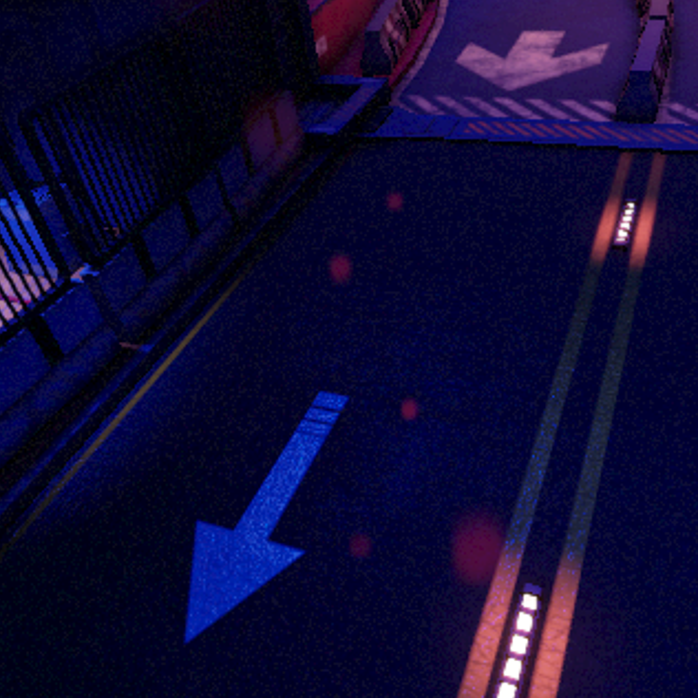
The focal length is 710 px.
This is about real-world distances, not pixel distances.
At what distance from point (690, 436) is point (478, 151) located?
6.58m

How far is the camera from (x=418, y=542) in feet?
20.2

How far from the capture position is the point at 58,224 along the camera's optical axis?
990 cm

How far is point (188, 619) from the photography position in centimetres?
596

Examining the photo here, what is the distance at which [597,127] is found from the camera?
1146 cm

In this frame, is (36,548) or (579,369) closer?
(36,548)

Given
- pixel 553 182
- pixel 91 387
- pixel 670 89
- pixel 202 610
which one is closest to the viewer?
pixel 202 610

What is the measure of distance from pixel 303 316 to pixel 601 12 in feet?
39.2

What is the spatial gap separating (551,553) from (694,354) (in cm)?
296

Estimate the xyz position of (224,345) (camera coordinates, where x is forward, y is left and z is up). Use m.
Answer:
(8.68, 1.50, 0.04)

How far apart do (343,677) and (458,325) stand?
13.9 ft

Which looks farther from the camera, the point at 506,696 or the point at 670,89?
the point at 670,89

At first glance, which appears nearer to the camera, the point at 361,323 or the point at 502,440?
the point at 502,440

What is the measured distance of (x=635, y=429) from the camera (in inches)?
264

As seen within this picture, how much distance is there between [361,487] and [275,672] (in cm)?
184

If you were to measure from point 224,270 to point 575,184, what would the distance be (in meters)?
5.27

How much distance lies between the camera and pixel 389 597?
5.80m

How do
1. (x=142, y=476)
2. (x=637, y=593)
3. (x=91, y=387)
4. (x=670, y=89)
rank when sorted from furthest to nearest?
(x=670, y=89), (x=91, y=387), (x=142, y=476), (x=637, y=593)

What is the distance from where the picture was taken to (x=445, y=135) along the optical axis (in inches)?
474

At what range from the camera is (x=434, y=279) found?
906 centimetres

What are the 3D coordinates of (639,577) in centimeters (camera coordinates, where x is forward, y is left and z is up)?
(557, -234, -184)

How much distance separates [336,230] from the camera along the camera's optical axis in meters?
10.3

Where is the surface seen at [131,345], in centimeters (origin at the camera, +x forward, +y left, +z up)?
(864, 260, 4)
